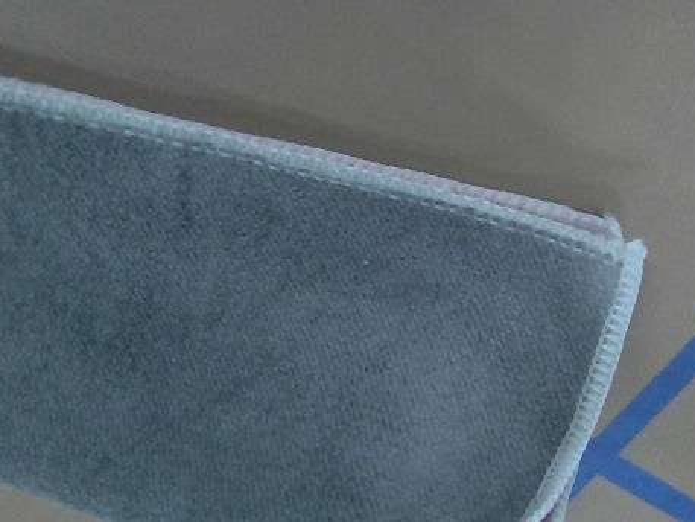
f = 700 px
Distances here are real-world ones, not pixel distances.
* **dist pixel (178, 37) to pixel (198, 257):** 6.0 centimeters.
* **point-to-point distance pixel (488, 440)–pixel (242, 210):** 9.4 centimeters.
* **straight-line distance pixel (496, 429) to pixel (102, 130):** 13.5 centimeters.
